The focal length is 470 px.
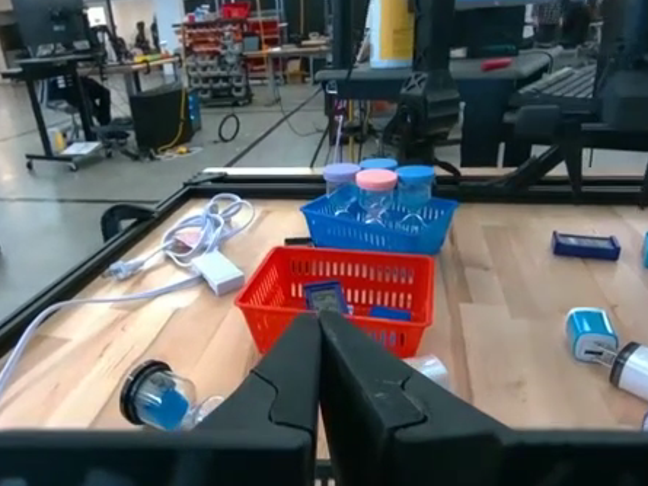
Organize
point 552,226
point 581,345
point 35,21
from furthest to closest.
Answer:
point 35,21, point 552,226, point 581,345

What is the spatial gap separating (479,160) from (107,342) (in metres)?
0.87

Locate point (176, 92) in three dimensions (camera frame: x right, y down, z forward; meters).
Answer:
(-1.463, -1.494, 4.559)

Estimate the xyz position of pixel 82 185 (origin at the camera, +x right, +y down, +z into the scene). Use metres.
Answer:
(-2.009, -0.478, 3.727)

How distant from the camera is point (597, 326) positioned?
385mm

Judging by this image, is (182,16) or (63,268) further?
(182,16)

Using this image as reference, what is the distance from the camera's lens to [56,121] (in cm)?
465.9

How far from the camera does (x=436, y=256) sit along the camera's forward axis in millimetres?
565

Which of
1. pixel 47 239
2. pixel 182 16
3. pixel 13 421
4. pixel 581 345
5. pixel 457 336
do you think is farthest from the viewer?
pixel 182 16

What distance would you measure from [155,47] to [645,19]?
17.073ft

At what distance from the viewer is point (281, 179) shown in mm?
802

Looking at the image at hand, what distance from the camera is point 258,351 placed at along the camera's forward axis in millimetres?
401

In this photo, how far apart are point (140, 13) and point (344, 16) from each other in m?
4.42

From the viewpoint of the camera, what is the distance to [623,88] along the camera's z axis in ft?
1.38

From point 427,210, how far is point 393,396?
0.51 metres

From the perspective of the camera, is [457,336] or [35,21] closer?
[457,336]

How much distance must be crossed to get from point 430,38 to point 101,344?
1.773ft

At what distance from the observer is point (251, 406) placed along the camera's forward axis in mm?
61

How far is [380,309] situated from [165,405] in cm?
21.6

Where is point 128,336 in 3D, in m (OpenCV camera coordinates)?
(-0.186, 0.089, 0.431)

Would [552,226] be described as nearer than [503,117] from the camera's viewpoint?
Yes

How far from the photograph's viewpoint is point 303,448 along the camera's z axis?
3.6 centimetres

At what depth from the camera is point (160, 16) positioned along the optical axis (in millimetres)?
4727
